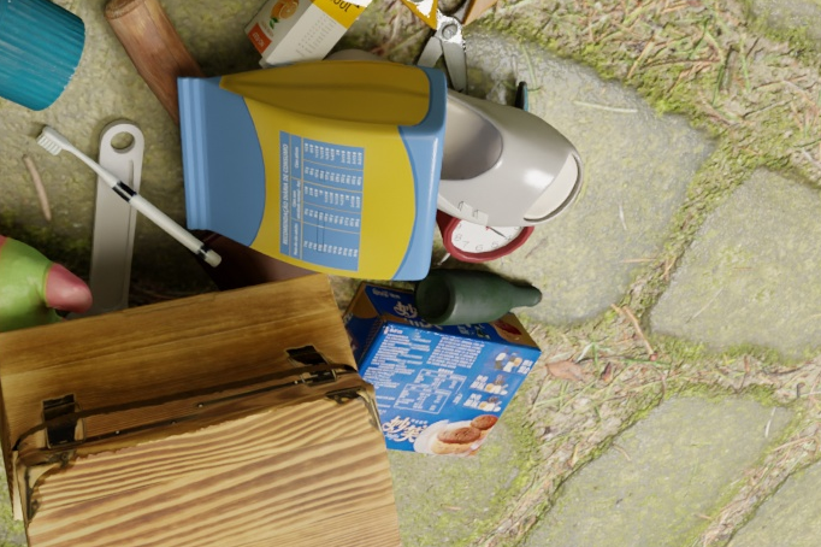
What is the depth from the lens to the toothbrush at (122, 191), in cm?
91.4
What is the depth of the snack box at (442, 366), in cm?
114.5
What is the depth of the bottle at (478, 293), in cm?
112.3
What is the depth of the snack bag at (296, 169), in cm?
87.7
